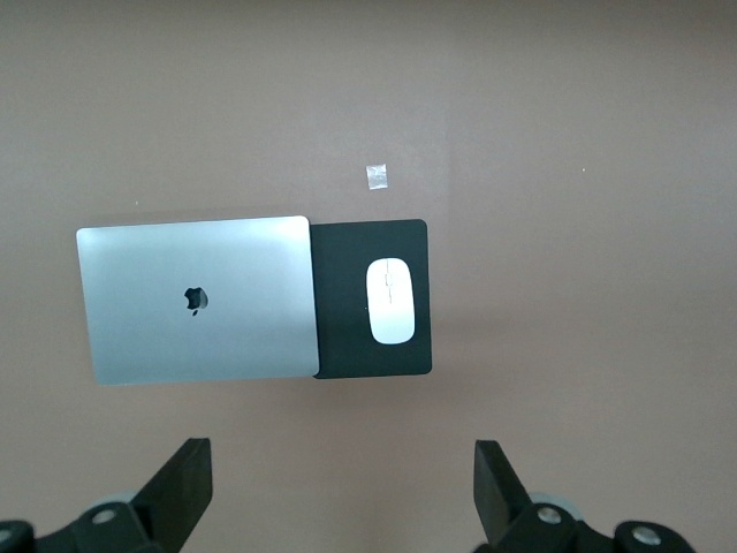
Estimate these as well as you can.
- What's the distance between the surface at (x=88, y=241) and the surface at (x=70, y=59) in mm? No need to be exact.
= 228
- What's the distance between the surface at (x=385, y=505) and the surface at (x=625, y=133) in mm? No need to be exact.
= 592
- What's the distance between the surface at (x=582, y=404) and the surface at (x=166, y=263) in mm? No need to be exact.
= 587
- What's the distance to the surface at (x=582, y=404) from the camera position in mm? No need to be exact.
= 607
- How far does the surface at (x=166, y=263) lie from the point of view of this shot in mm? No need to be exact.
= 575
